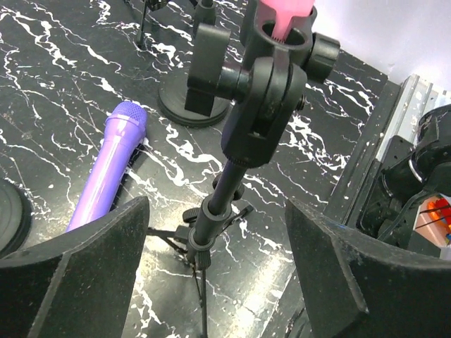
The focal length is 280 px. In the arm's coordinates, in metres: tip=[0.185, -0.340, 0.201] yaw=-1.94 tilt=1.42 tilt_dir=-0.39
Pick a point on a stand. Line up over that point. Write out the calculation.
Stand: pixel (266, 91)
Spot straight below the gripper: (216, 204)
Error right in the picture ≈ -0.001 m
Error up in the picture ≈ 0.000 m
Picture right, in the arm's axes = (cos(yaw), sin(yaw)) = (cos(-1.94), sin(-1.94)) = (-0.361, -0.933)
Picture up, in the arm's axes = (-sin(yaw), cos(yaw)) = (0.933, -0.361)
Move = error right × picture right + error up × picture up = -0.001 × (-0.361, -0.933) + 0.000 × (0.933, -0.361) = (0.000, 0.001) m
Target = tip + move = (0.185, -0.340) + (0.000, 0.001) = (0.185, -0.339) m
Distance to move = √(0.000² + 0.001²) = 0.001 m
Lined up before the move (within 0.02 m)? 0.001 < 0.02, so yes
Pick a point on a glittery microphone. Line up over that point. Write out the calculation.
Glittery microphone: pixel (125, 123)
Spot straight below the gripper: (216, 204)
Error right in the picture ≈ -0.086 m
Error up in the picture ≈ 0.154 m
Picture right, in the arm's axes = (cos(yaw), sin(yaw)) = (cos(-1.94), sin(-1.94)) = (-0.361, -0.933)
Picture up, in the arm's axes = (-sin(yaw), cos(yaw)) = (0.933, -0.361)
Move = error right × picture right + error up × picture up = -0.086 × (-0.361, -0.933) + 0.154 × (0.933, -0.361) = (0.175, 0.025) m
Target = tip + move = (0.185, -0.340) + (0.175, 0.025) = (0.360, -0.315) m
Distance to move = √(0.175² + 0.025²) = 0.177 m
Lined up before the move (within 0.02 m)? 0.177 ≥ 0.02, so no
